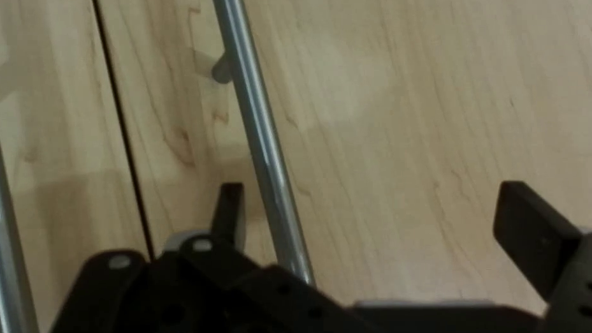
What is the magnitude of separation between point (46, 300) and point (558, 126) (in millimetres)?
270

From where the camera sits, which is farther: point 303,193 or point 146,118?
point 303,193

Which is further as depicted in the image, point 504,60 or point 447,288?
point 504,60

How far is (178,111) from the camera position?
18.0 centimetres

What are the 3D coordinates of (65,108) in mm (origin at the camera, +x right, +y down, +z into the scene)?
(-81, -20, 162)

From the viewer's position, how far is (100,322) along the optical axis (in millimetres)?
88

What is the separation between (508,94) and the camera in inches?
10.22

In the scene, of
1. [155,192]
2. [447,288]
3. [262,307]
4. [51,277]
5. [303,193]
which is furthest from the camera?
[447,288]

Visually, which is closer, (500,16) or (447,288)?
(447,288)

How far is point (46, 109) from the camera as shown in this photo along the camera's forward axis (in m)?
0.159

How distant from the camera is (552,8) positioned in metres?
0.290

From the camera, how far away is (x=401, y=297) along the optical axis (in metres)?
0.207

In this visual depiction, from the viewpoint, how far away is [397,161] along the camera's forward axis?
0.220 metres

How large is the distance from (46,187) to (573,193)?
0.266 meters

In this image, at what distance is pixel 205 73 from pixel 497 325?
0.457 feet

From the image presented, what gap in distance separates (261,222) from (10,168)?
0.296 feet

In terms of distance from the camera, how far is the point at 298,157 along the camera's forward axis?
0.198 meters

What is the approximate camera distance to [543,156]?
10.35 inches

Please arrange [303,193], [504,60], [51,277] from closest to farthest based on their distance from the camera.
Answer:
[51,277] < [303,193] < [504,60]

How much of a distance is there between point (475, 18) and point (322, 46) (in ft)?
0.336

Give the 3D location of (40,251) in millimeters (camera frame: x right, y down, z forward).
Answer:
(-82, 27, 149)

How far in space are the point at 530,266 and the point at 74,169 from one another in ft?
0.490

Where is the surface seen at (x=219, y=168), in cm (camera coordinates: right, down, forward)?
(-3.0, 0.1, 18.2)
